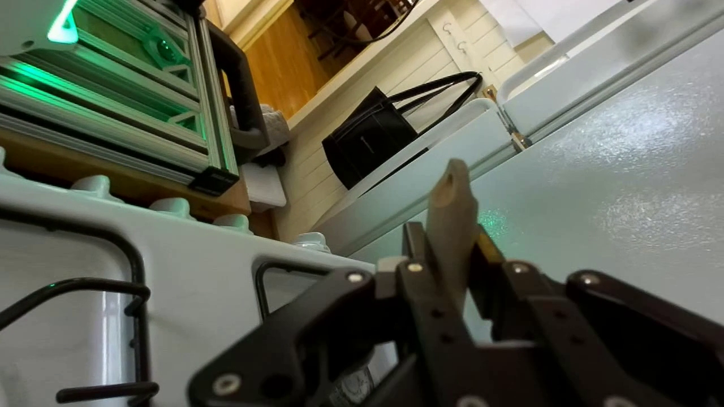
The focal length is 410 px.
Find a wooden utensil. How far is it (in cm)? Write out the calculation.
Position in the image: (451, 212)
Opposite edges: (426, 236), (477, 236)
Apparent size = 477 - 426 = 51 px
Real size ≈ 1.8 cm
Distance from the camera = focal length × real size / apparent size = 410 × 1.8 / 51 = 14.5 cm
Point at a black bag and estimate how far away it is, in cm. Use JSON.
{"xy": [367, 138], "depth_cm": 158.3}
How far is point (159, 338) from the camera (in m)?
0.267
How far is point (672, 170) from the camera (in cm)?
49.2
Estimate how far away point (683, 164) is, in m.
0.488
